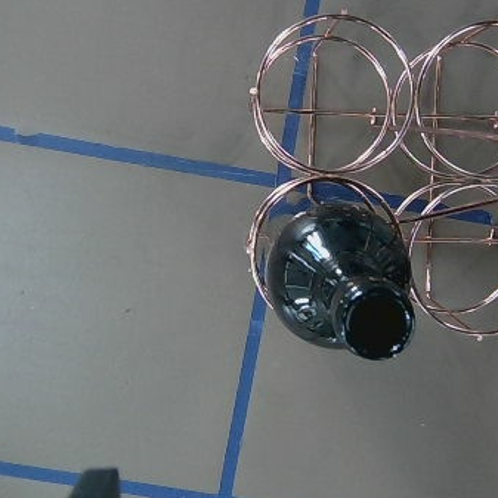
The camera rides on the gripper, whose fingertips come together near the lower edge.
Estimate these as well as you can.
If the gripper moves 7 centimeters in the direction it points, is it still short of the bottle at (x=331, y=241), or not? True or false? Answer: true
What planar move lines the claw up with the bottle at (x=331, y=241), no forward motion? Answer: Roughly 1.5 centimeters to the right and 3.6 centimeters up.
